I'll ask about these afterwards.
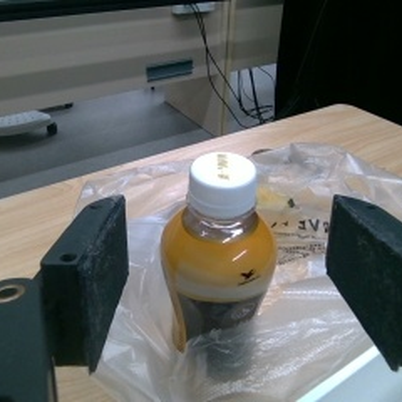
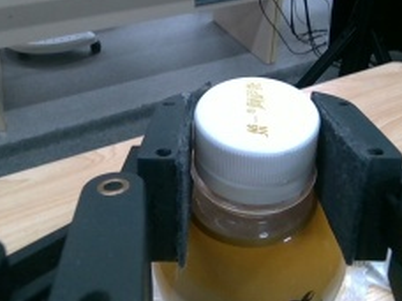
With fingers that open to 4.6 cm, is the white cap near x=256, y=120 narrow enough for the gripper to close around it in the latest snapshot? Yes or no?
yes
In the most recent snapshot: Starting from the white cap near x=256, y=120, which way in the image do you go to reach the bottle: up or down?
down
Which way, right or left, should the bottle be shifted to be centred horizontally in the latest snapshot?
left
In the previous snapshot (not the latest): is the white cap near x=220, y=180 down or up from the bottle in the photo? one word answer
up
